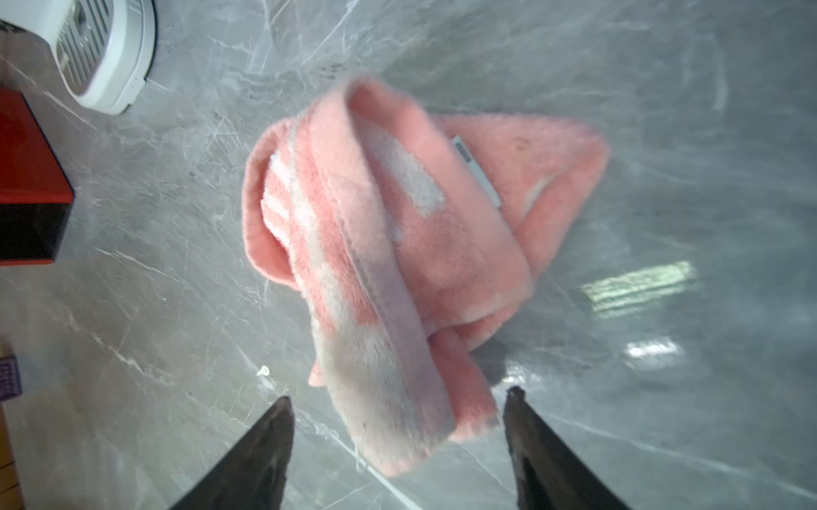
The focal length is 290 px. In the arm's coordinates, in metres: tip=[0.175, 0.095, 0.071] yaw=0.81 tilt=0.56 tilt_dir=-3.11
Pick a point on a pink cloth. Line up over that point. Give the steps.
Pink cloth: at (375, 225)
Going straight down, the gripper lands at: (416, 390)
Offset right in the image ≈ -0.011 m
Offset up in the image ≈ 0.058 m
Image right, in the arm's axes = (cos(yaw), sin(yaw)) = (cos(0.81), sin(0.81)) = (0.689, 0.724)
Image up, in the arm's axes = (-sin(yaw), cos(yaw)) = (-0.724, 0.689)
Move = offset right * image right + offset up * image up = -0.011 * (0.689, 0.724) + 0.058 * (-0.724, 0.689) = (-0.050, 0.032) m
Goal = tip + move = (0.175, 0.095) + (-0.050, 0.032) = (0.125, 0.127) m
Length of the move = sqrt((-0.050)^2 + 0.032^2) = 0.059 m
Lined up already (within 0.02 m)? 0.059 >= 0.02, so no
